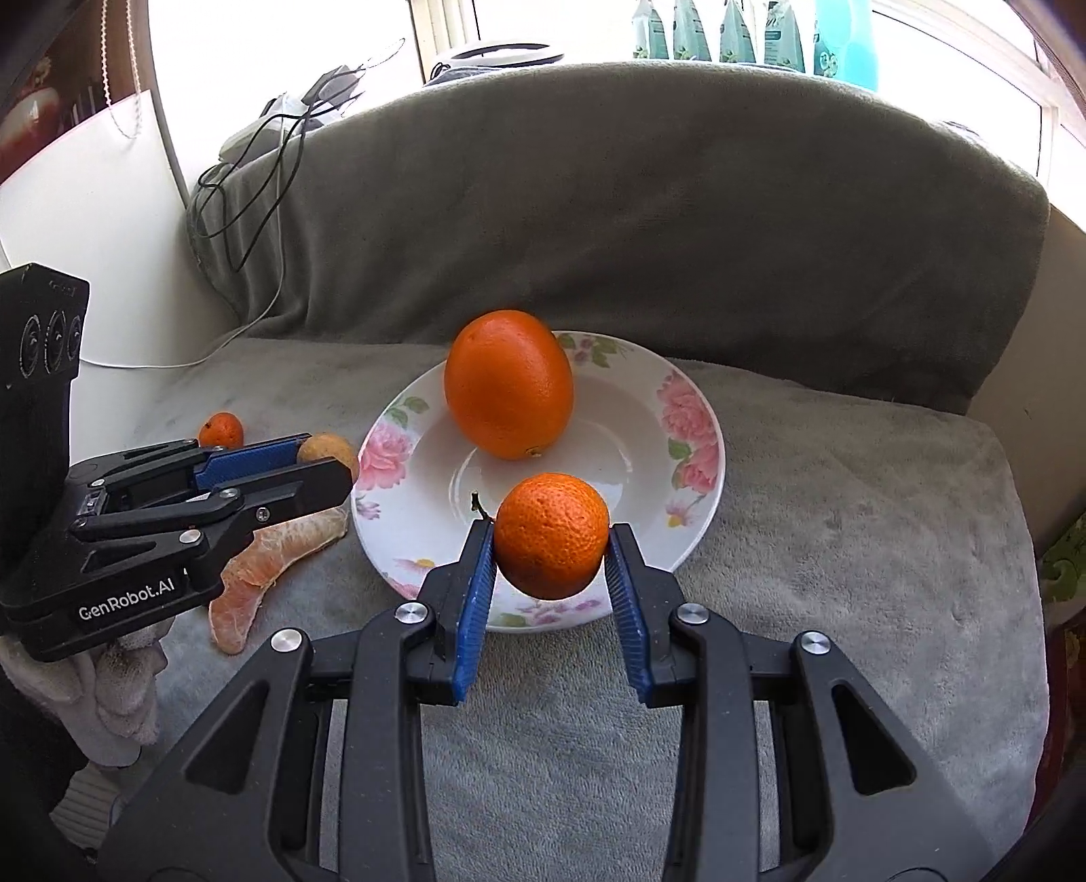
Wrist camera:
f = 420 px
In the real world, how wide is the big orange near (507, 368) (metres)? No need to be exact.
0.06
Quick check: how far is the big orange near (507, 368) from the flowered plate near (643, 439) (metres)? No need to be exact.
0.08
The big orange near (507, 368) — depth (metres)? No need to be exact.
0.19
